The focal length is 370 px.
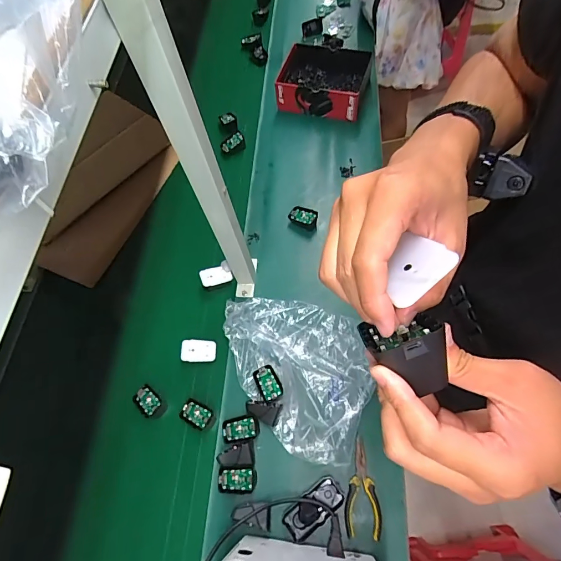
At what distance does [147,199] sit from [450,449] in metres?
0.94

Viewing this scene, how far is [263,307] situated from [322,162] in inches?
17.48

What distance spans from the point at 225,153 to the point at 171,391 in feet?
2.08

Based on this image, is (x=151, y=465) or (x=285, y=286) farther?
(x=285, y=286)

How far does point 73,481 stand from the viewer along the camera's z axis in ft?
2.07

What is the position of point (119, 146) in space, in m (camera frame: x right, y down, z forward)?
(-0.481, -0.400, 1.109)

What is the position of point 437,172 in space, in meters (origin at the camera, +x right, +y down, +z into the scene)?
(0.094, -0.065, 0.221)

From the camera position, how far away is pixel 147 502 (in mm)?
672

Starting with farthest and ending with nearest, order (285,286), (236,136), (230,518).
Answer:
1. (236,136)
2. (285,286)
3. (230,518)

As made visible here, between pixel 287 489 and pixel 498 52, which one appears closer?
pixel 498 52

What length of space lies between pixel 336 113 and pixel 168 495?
99.1cm

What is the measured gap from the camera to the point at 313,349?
0.75 metres

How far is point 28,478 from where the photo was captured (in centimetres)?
60.1

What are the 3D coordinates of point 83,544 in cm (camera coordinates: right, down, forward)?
(-32.1, 43.0, 60.6)

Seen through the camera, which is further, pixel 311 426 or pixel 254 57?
pixel 254 57

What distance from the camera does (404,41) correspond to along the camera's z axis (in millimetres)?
1145

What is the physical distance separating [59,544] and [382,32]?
1443 millimetres

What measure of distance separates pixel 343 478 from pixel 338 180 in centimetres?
67.7

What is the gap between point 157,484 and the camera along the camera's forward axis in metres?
0.69

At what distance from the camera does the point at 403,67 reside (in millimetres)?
1149

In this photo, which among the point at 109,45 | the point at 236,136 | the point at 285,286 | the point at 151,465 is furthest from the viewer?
the point at 236,136

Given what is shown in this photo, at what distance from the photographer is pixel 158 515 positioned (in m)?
0.67

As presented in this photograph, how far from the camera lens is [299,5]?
4.198 ft
